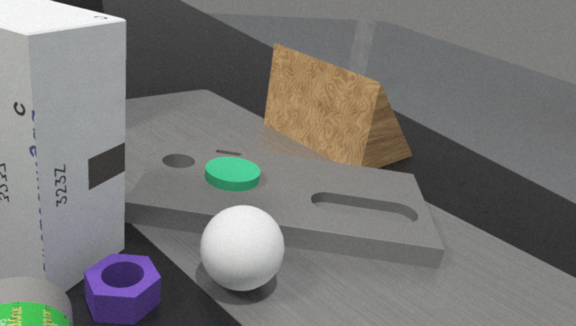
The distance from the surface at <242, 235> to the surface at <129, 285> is 0.07 metres.
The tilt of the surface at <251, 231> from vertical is 54°.
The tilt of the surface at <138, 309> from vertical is 0°.
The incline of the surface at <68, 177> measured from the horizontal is 90°.
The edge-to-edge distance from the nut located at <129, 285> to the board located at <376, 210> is 0.05 metres.
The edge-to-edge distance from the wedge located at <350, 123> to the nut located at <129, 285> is 0.22 metres.
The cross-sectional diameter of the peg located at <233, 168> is 0.04 metres.
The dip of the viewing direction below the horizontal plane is 25°.
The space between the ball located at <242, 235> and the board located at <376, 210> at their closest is 0.02 metres.
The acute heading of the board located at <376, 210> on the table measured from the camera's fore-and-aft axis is 89°.
